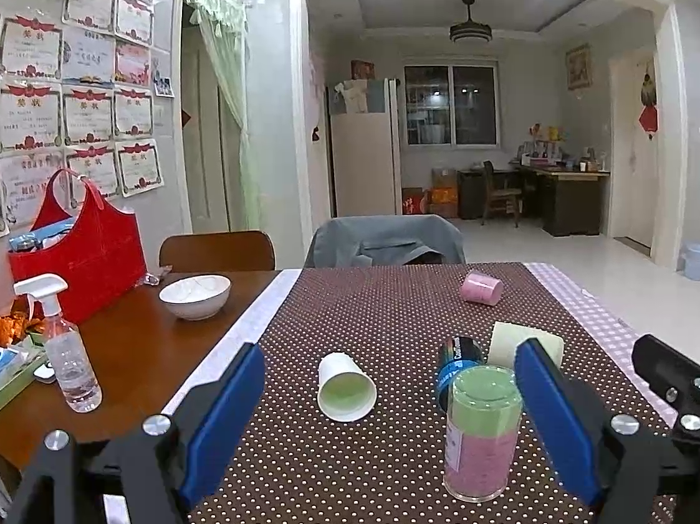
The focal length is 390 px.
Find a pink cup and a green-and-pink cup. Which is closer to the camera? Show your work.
Pink cup: pixel (482, 288), depth ~ 74.9 cm
Green-and-pink cup: pixel (482, 433), depth ~ 28.5 cm
Comparison: 28.5 < 74.9
Closer to the camera: green-and-pink cup
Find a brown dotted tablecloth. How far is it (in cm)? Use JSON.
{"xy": [323, 501], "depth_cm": 31.8}
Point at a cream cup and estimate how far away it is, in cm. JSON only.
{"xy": [506, 340], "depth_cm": 49.7}
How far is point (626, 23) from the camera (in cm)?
293.4
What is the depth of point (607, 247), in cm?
347.2
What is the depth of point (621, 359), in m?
0.516
